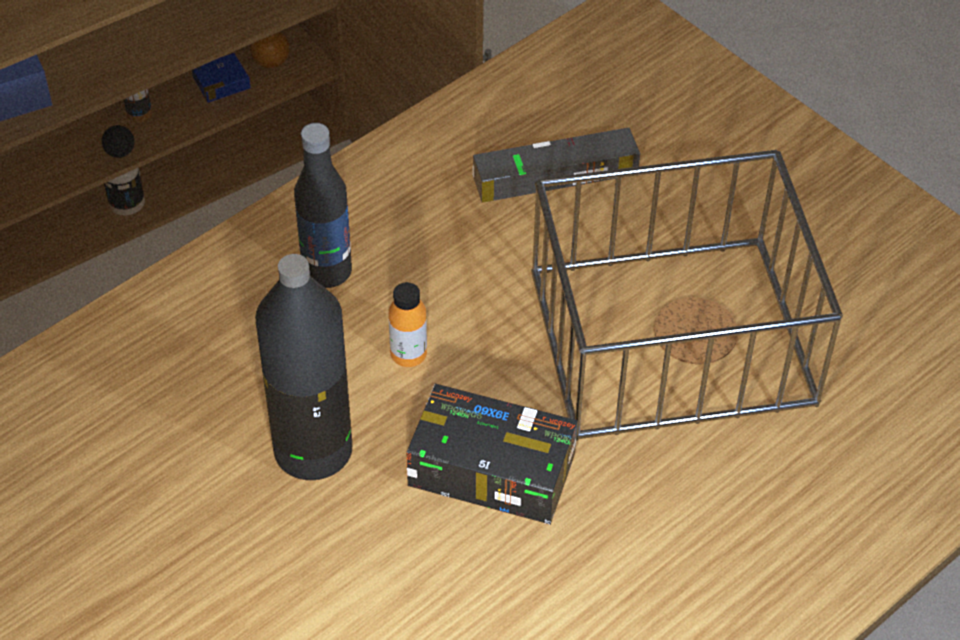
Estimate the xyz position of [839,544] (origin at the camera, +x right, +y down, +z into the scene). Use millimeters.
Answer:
(384, 240, 1985)

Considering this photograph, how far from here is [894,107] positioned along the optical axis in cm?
357.7

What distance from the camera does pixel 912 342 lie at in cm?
215.8

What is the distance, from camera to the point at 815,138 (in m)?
2.363

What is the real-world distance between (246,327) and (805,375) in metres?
0.647

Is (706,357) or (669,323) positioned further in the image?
(669,323)

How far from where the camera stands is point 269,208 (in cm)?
228.1

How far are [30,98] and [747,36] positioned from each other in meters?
1.443

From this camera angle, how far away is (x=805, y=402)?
6.854 feet

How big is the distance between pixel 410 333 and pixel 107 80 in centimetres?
123.9

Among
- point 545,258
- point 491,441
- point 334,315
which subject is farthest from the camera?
point 545,258

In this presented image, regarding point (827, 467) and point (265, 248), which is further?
point (265, 248)

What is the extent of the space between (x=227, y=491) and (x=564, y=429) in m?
0.373

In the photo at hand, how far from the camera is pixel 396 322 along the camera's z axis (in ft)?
6.797

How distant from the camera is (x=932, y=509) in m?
2.014

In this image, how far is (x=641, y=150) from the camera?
7.702ft

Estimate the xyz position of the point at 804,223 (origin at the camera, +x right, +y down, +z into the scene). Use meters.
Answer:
(0.359, -0.107, 2.053)
